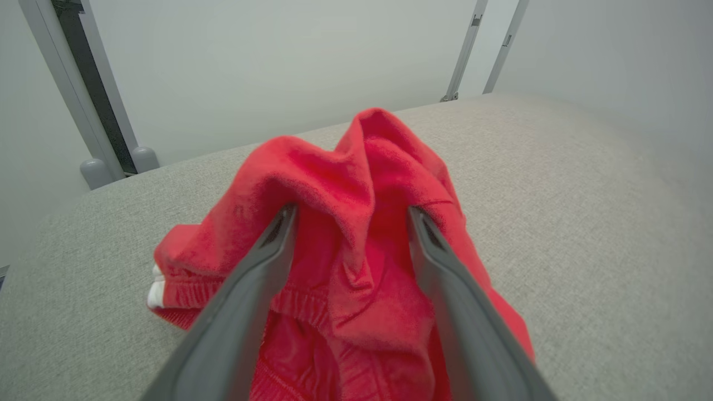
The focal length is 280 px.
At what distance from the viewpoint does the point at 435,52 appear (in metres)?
0.88

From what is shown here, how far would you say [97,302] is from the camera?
6.62 inches

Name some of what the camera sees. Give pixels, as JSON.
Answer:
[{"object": "red shorts", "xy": [357, 162]}]

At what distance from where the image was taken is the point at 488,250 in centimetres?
22.5

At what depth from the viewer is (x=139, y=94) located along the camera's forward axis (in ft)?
1.50

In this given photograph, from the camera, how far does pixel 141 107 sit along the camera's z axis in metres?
0.47

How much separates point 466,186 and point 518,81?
31.66 inches

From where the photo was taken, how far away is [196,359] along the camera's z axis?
52 mm

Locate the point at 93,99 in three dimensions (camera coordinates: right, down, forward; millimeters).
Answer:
(-429, -163, 426)

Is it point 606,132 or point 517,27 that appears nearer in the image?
point 606,132

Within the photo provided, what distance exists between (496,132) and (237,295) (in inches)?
17.81

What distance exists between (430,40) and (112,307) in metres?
0.95

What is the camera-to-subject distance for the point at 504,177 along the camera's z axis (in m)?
0.32

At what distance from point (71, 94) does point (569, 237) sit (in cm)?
69.1

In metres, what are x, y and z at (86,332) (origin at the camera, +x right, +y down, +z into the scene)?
(-0.162, 0.081, 0.155)

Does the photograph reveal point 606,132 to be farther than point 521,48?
No

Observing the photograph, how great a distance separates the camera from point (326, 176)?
3.96 inches
